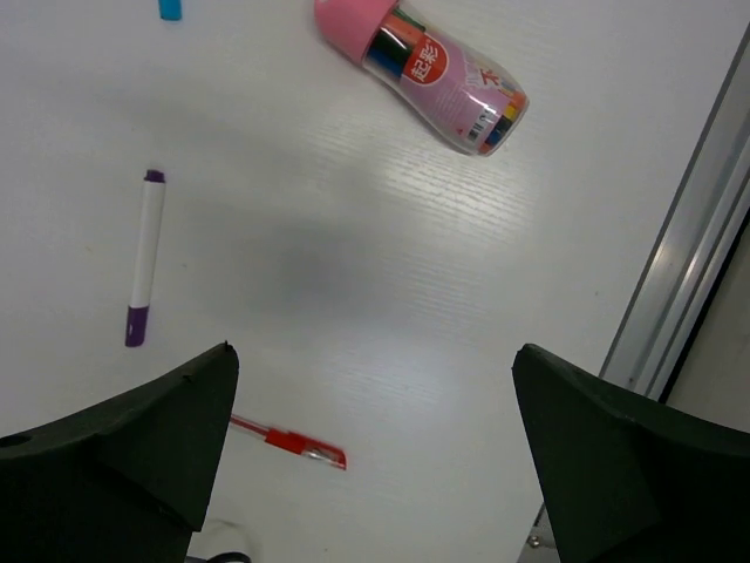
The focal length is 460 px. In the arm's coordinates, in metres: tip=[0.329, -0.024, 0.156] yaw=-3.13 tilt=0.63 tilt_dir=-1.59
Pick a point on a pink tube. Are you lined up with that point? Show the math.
Pink tube: at (428, 70)
Where the gripper would land if it went straight down: (369, 262)
Offset right in the image ≈ 0.032 m
Offset up in the image ≈ 0.115 m
Image right, in the arm's axes = (cos(yaw), sin(yaw)) = (cos(-3.13), sin(-3.13)) = (-1.000, -0.012)
Image up, in the arm's axes = (-sin(yaw), cos(yaw)) = (0.012, -1.000)
Move = offset right * image right + offset up * image up = 0.032 * (-1.000, -0.012) + 0.115 * (0.012, -1.000) = (-0.031, -0.115) m
Goal = tip + move = (0.329, -0.024) + (-0.031, -0.115) = (0.298, -0.139) m
Distance to move = sqrt((-0.031)^2 + (-0.115)^2) = 0.119 m
Lined up (within 0.02 m)? 0.119 >= 0.02, so no
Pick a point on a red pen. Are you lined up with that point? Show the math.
Red pen: at (294, 442)
Where the gripper would land if it went straight down: (369, 262)
Offset right in the image ≈ -0.058 m
Offset up in the image ≈ -0.137 m
Image right, in the arm's axes = (cos(yaw), sin(yaw)) = (cos(-3.13), sin(-3.13)) = (-1.000, -0.012)
Image up, in the arm's axes = (-sin(yaw), cos(yaw)) = (0.012, -1.000)
Move = offset right * image right + offset up * image up = -0.058 * (-1.000, -0.012) + (-0.137) * (0.012, -1.000) = (0.056, 0.138) m
Goal = tip + move = (0.329, -0.024) + (0.056, 0.138) = (0.385, 0.114) m
Distance to move = sqrt(0.056^2 + 0.138^2) = 0.149 m
Lined up (within 0.02 m)? 0.149 >= 0.02, so no
